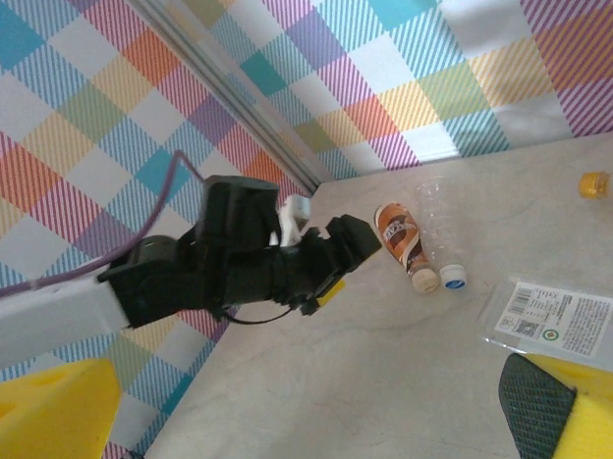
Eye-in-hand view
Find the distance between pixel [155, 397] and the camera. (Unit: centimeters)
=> The camera is 79.6 centimeters from pixel [155, 397].
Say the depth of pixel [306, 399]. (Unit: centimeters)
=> That's 54.9 centimeters.
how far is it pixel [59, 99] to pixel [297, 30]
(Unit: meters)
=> About 0.451 meters, straight-line.
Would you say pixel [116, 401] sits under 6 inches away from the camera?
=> yep
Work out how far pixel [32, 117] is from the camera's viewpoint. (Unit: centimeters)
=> Close to 67.4 centimeters.
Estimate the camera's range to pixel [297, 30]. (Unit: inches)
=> It's 25.9 inches away.
